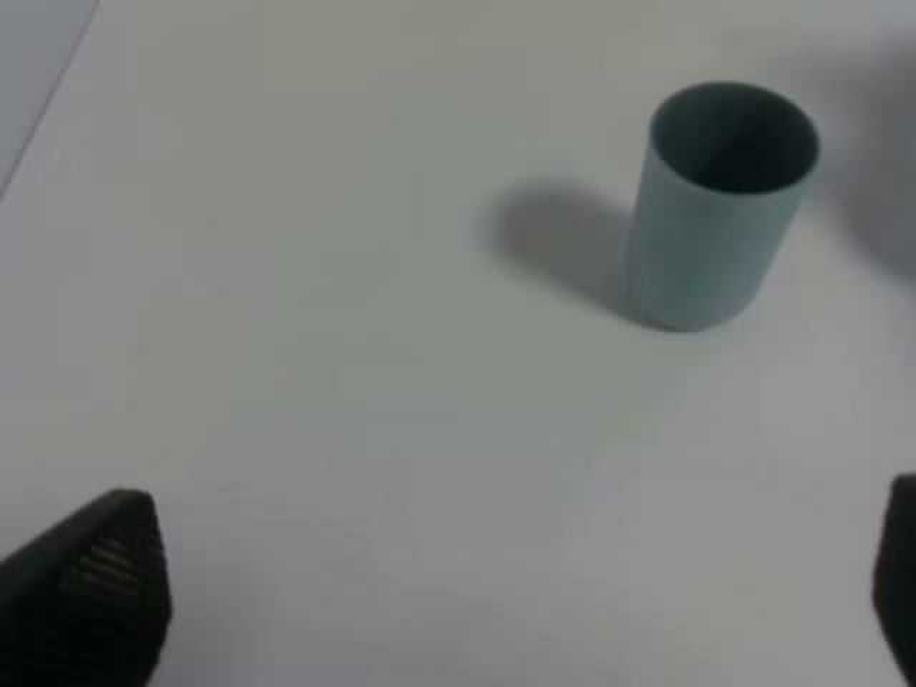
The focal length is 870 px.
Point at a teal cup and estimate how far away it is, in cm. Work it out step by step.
Location: (733, 153)
Endpoints: (698, 328), (745, 85)
Apparent size = sqrt((745 - 698)^2 + (328 - 85)^2) = 248 px
True size: about 11.2 cm
Depth = focal length * true size / apparent size = 870 * 11.2 / 248 = 39.3 cm
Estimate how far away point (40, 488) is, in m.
0.38
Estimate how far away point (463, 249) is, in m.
0.45
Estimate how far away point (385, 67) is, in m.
0.54
